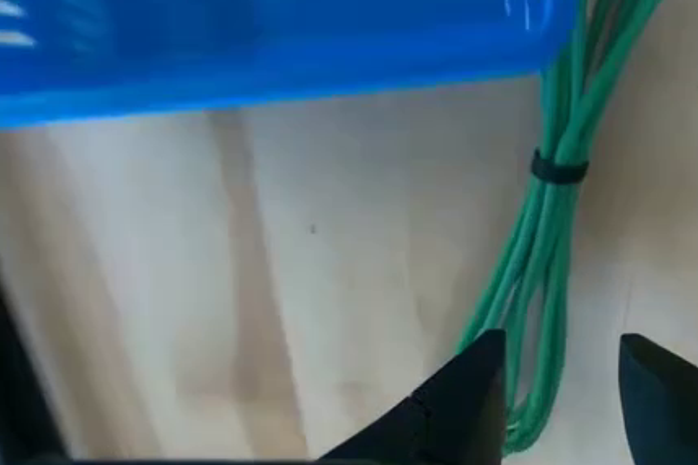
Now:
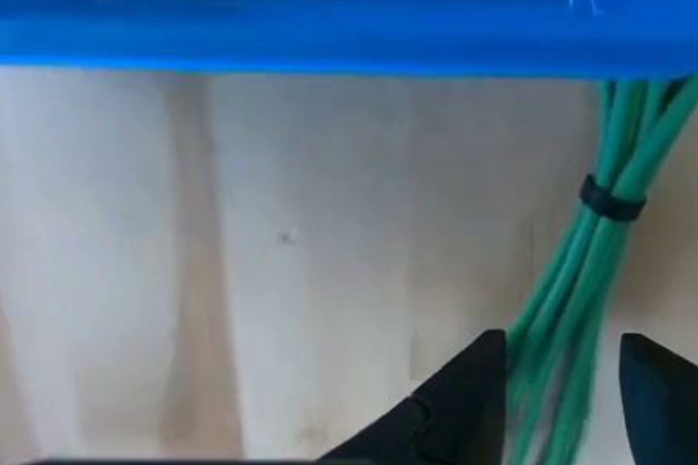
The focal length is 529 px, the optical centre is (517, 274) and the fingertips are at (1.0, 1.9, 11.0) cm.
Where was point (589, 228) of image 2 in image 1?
[539, 195]
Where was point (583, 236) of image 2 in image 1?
[535, 203]
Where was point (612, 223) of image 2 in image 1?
[559, 187]
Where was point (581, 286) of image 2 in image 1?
[541, 242]
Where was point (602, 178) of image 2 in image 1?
[545, 149]
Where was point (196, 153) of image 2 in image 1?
[240, 168]
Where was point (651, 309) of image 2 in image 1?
[612, 253]
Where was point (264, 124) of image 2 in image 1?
[287, 139]
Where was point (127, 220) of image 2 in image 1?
[194, 225]
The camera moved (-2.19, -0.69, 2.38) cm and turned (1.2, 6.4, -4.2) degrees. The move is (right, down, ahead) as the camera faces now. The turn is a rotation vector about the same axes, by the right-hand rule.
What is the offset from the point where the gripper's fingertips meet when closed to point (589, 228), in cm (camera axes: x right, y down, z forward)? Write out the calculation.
In image 1: (539, 195)
Lens distortion: small
Corrected for the turn = (539, 195) rotated by (-1.2, -6.4, 4.2) degrees = (485, 206)
Disparity in x = 485 - 589 = -104 px
Pixels from centre = 485 - 517 = -32 px
Depth = (focal length × move right - pixels from centre × move ahead) / disparity = (529 × (-2.19) - (-32) × 2.38) / (-104) = (-1158.51 - (-76.16)) / (-104) = -1082.35 / (-104) = 10.4 cm
Right of the camera = (x - centre x) × depth / focal length = (589 - 517) × 10.4 / 529 = 1.4 cm
Down from the camera = (y - centre y) × depth / focal length = (228 - 274) × 10.4 / 529 = -0.9 cm
Offset = (right, down, depth) - fingertips = (1.4, -0.9, 10.4) - (1.0, 1.9, 11.0) = (0.4, -2.8, -0.6) cm
Between the fingers? no
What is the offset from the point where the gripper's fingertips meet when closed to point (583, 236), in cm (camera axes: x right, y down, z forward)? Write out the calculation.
In image 1: (535, 203)
Lens distortion: small
Corrected for the turn = (535, 203) rotated by (-1.2, -6.4, 4.2) degrees = (481, 213)
Disparity in x = 481 - 583 = -102 px
Pixels from centre = 481 - 517 = -36 px
Depth = (focal length × move right - pixels from centre × move ahead) / disparity = (529 × (-2.19) - (-36) × 2.38) / (-102) = (-1158.51 - (-85.68)) / (-102) = -1072.83 / (-102) = 10.5 cm
Right of the camera = (x - centre x) × depth / focal length = (583 - 517) × 10.5 / 529 = 1.3 cm
Down from the camera = (y - centre y) × depth / focal length = (236 - 274) × 10.5 / 529 = -0.8 cm
Offset = (right, down, depth) - fingertips = (1.3, -0.8, 10.5) - (1.0, 1.9, 11.0) = (0.3, -2.7, -0.5) cm
Between the fingers? no
